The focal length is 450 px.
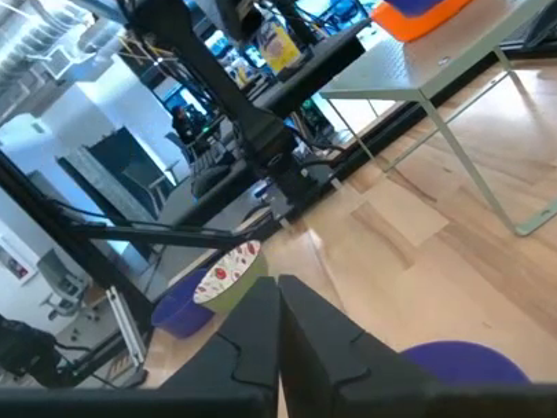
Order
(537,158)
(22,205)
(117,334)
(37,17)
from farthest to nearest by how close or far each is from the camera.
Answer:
1. (37,17)
2. (117,334)
3. (22,205)
4. (537,158)

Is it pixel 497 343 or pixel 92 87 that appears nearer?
pixel 497 343

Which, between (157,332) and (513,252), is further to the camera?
(157,332)

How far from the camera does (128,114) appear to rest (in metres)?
4.328

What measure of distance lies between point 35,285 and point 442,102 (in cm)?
445.4

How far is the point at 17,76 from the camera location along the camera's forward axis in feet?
12.636

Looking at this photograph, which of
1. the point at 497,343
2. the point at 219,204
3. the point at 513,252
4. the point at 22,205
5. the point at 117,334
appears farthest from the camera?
the point at 219,204

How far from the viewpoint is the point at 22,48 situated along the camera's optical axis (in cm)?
380.4

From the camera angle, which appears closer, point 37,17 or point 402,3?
point 402,3

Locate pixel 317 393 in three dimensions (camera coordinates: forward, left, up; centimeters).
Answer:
(7.1, -0.6, -2.9)

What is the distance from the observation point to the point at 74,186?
4136mm

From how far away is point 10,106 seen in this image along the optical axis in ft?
12.621

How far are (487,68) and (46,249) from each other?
173.80 inches

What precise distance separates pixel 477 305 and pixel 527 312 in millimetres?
38

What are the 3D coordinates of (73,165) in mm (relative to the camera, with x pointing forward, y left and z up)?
(4129, 1968, 415)

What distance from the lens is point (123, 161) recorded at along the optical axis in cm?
433.8

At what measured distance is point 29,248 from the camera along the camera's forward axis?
13.596ft

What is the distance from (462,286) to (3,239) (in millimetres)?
4547

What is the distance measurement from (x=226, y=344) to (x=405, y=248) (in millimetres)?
435

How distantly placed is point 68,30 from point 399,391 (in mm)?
4655

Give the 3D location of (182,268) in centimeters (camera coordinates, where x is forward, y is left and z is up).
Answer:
(93.0, 20.5, -12.7)

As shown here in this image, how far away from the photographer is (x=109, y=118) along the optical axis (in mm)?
4257

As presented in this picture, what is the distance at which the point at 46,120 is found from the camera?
400.4 centimetres
